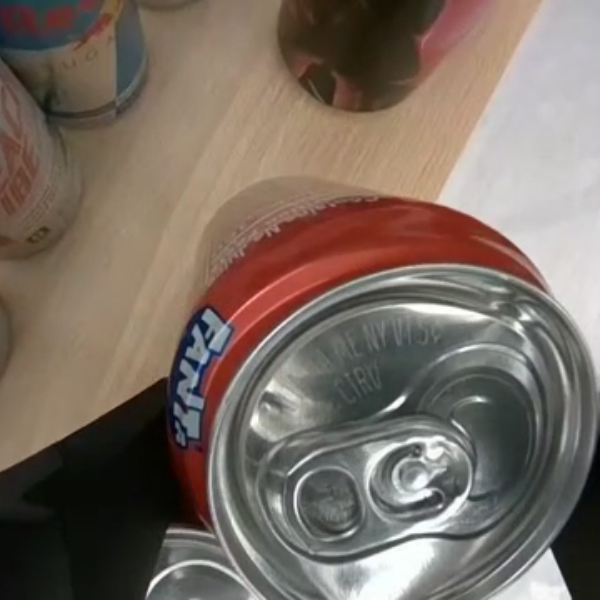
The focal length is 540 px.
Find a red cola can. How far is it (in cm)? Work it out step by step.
Pixel: (382, 409)
Opposite edges: (174, 363), (590, 451)
Apparent size = sqrt((590 - 174)^2 + (451 - 363)^2) = 425 px
True size ≈ 6.0 cm
Distance = focal length * true size / apparent size = 540 * 6.0 / 425 = 7.6 cm
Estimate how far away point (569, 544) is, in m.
0.082
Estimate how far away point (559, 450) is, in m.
0.075
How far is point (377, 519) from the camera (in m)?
0.074
